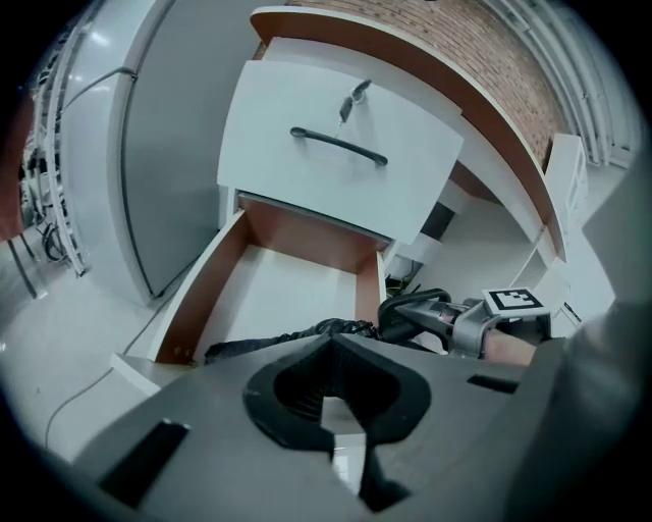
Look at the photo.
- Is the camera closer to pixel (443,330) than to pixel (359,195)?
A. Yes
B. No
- A
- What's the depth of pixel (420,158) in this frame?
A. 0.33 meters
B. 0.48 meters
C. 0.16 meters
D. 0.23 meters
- C
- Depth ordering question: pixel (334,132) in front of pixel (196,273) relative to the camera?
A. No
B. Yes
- B
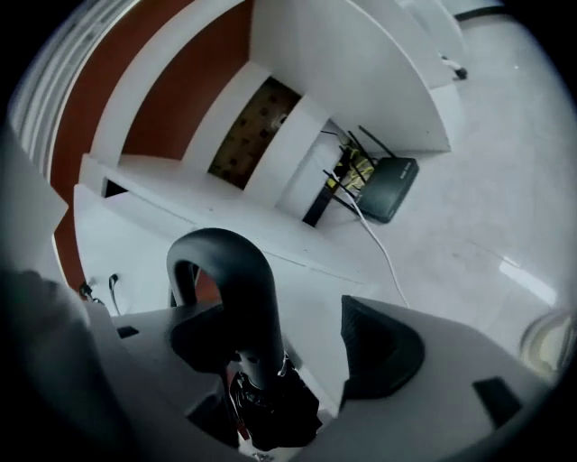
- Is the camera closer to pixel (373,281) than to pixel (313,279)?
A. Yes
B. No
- B
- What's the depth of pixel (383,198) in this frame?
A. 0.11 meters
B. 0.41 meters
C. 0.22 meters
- B
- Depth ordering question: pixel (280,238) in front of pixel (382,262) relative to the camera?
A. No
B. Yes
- B
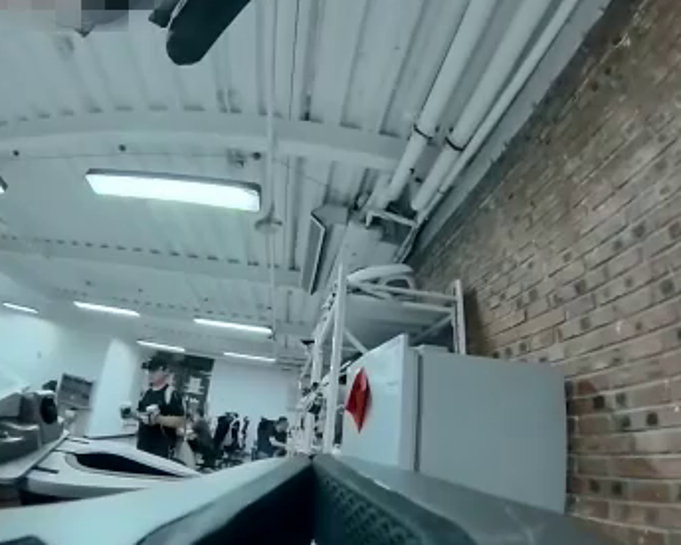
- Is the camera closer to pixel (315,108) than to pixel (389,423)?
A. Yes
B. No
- B
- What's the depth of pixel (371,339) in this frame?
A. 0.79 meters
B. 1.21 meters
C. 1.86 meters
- C
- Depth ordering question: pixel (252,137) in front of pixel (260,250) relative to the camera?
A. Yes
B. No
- A
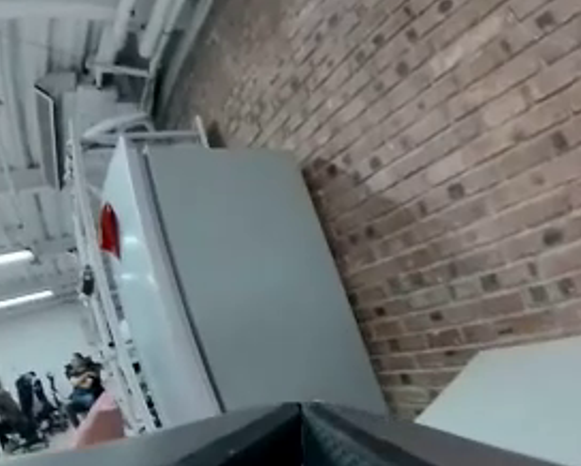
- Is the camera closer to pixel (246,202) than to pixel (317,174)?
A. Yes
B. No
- A
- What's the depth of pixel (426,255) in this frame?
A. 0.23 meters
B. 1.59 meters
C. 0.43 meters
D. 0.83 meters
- D
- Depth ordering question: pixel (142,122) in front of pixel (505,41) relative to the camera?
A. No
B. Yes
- A
